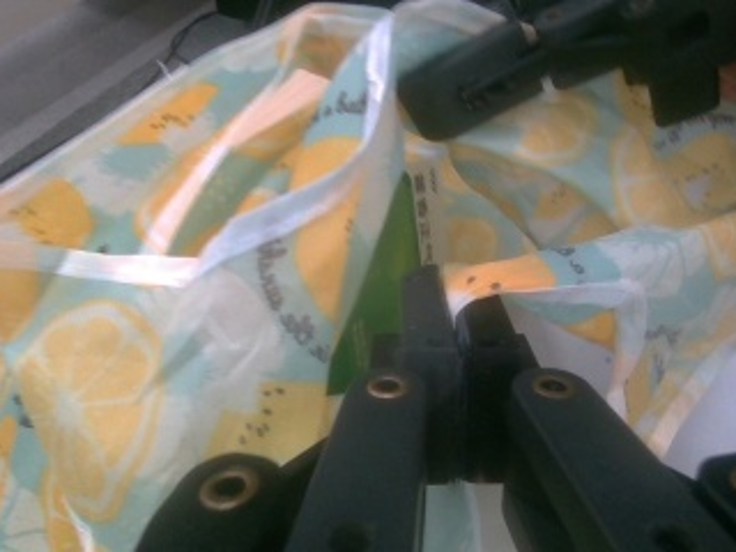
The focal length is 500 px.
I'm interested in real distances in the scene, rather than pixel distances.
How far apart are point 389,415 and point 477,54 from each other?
0.109m

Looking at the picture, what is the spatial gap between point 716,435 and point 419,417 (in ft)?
1.004

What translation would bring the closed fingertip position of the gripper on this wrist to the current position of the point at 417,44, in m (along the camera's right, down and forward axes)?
(-0.002, -0.072, 0.027)

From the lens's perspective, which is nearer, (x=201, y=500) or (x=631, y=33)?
(x=201, y=500)

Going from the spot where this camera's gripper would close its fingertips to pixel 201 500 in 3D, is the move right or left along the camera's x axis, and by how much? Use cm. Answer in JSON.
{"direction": "left", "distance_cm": 3.4}

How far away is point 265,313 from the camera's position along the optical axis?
0.103m

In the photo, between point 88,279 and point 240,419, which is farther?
point 88,279

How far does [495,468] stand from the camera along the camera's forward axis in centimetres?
7.9

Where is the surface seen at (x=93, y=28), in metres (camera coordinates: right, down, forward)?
(-0.889, -0.803, 1.644)

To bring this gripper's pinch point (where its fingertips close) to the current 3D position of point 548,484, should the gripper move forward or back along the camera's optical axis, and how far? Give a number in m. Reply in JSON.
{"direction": "back", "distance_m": 0.053}

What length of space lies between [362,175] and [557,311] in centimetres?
5.3

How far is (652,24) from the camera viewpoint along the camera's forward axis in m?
0.121

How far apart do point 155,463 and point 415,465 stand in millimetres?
66

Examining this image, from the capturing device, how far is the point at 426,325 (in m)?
0.086

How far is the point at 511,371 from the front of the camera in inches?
3.05

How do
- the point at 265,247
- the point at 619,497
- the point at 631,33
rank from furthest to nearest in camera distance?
the point at 631,33, the point at 265,247, the point at 619,497

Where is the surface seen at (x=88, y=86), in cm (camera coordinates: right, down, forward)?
(-82.6, -56.3, 150.4)

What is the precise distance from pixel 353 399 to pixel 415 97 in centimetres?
10.2

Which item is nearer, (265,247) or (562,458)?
(562,458)

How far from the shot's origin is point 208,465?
6.1 centimetres

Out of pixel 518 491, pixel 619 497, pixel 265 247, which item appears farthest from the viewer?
pixel 265 247

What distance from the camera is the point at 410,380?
0.235 ft

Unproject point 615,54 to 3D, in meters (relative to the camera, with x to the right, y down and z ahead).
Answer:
(0.065, -0.059, 0.128)

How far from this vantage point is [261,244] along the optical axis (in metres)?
0.101

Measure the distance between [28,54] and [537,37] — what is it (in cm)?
191.2

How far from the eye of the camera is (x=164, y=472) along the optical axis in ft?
0.327

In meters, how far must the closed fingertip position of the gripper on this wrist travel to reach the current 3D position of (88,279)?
0.085
